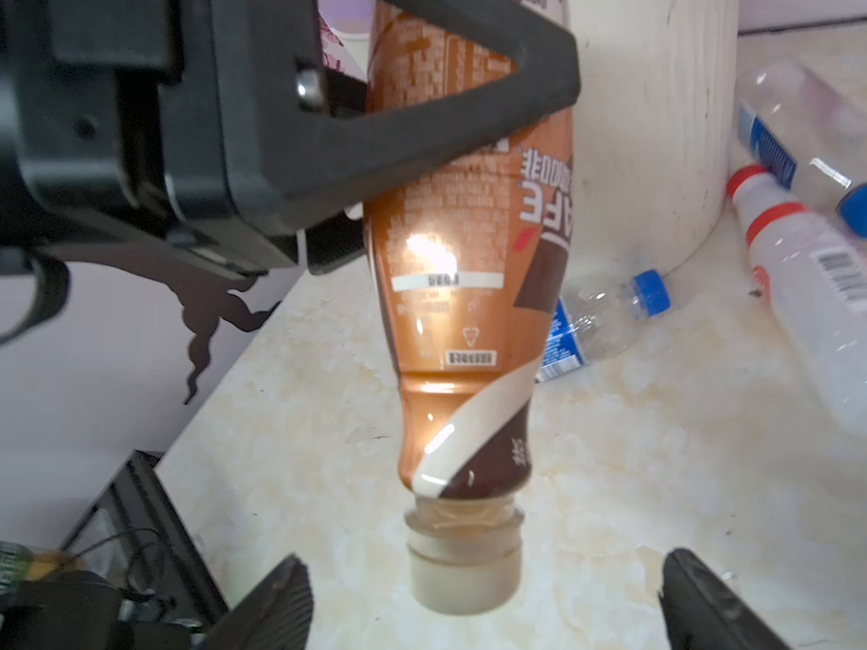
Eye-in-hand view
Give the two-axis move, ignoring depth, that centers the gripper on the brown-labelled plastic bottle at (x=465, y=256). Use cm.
left: 0.3 cm, up: 5.4 cm
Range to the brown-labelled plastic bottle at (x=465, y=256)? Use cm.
approx. 10.3 cm
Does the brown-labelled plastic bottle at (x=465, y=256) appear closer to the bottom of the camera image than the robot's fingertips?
no
